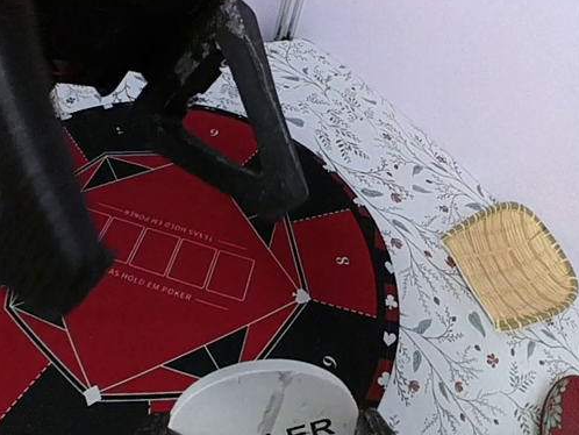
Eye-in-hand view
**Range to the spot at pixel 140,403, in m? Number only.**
0.262

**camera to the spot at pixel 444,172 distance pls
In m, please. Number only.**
0.555

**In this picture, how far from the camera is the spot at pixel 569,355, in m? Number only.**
0.400

